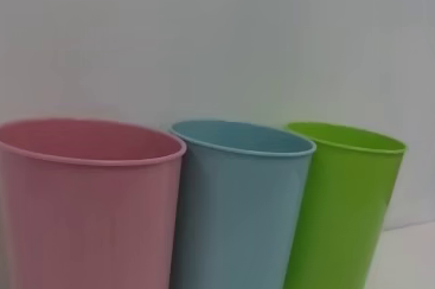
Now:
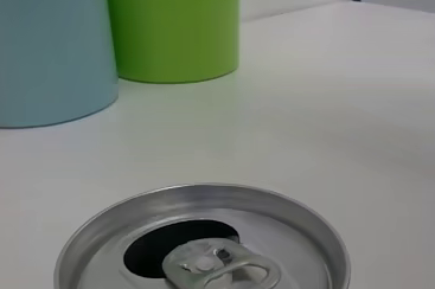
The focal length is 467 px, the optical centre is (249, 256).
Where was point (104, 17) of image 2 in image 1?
[285, 267]
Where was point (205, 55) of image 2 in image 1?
out of view
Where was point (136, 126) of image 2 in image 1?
out of view
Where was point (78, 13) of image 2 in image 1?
[274, 271]
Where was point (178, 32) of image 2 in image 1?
[328, 276]
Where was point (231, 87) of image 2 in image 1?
out of view
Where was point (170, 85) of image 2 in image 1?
out of view
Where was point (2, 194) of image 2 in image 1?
out of view
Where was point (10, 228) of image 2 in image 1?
out of view
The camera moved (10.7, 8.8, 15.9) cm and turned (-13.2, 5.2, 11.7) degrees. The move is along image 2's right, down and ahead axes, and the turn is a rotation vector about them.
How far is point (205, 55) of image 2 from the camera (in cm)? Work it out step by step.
Match in image 1: out of view, so can't triangulate
Depth ≈ 47.9 cm
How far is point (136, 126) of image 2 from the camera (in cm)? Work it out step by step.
Match in image 1: out of view, so can't triangulate
Depth ≈ 39.7 cm
